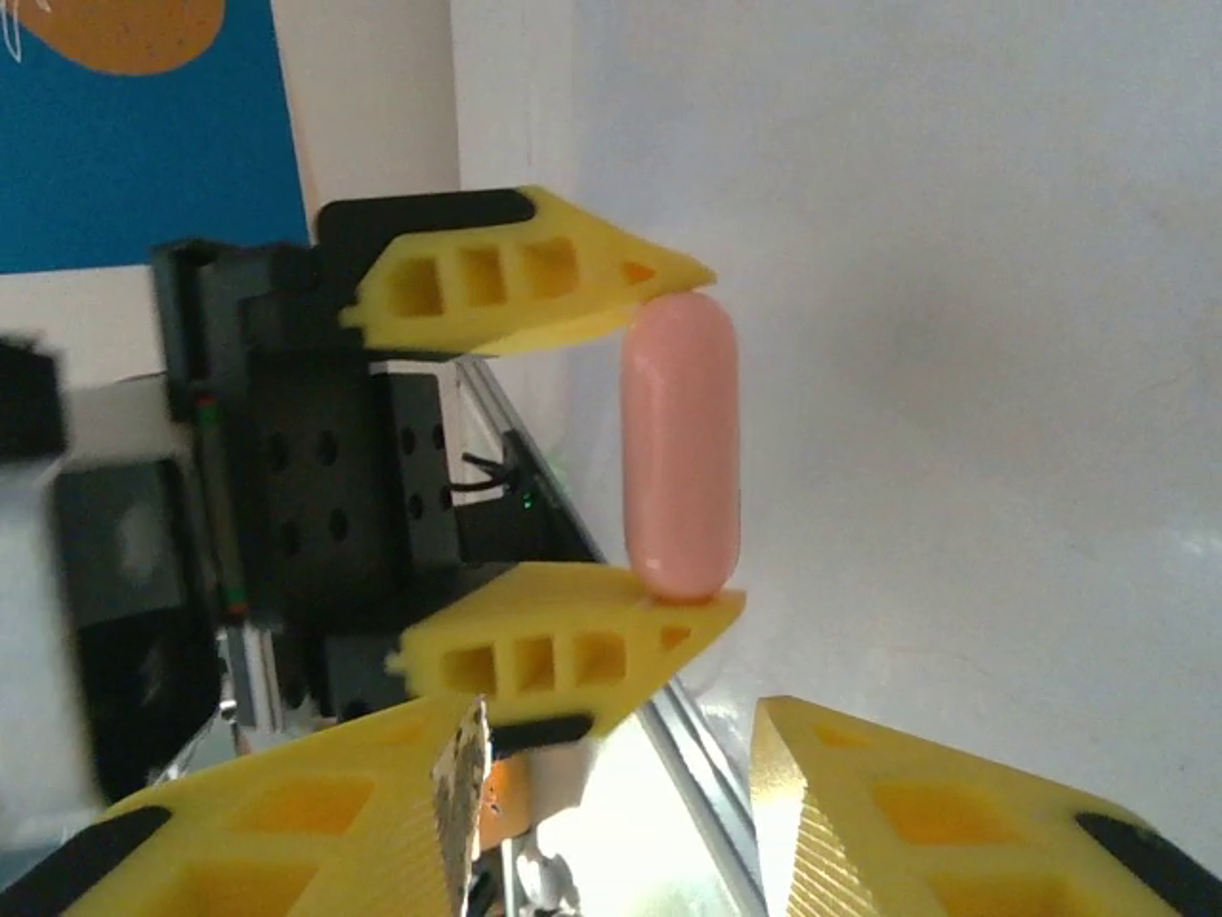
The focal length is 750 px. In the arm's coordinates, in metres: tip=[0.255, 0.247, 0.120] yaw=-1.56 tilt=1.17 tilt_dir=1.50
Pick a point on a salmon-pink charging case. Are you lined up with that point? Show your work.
Salmon-pink charging case: at (680, 348)
Going straight down, the gripper lands at: (1179, 560)
Gap right in the image ≈ -0.043 m
Gap up in the image ≈ 0.035 m
Image right, in the arm's axes = (cos(yaw), sin(yaw)) = (cos(-1.56), sin(-1.56)) = (0.011, -1.000)
Image up, in the arm's axes = (-sin(yaw), cos(yaw)) = (1.000, 0.011)
Move = gap right · image right + gap up · image up = -0.043 · (0.011, -1.000) + 0.035 · (1.000, 0.011) = (0.035, 0.043) m
Target = tip + move = (0.255, 0.247) + (0.035, 0.043) = (0.290, 0.290) m
Distance to move = √(0.035² + 0.043²) = 0.055 m
Lined up (within 0.02 m)? 0.055 ≥ 0.02, so no
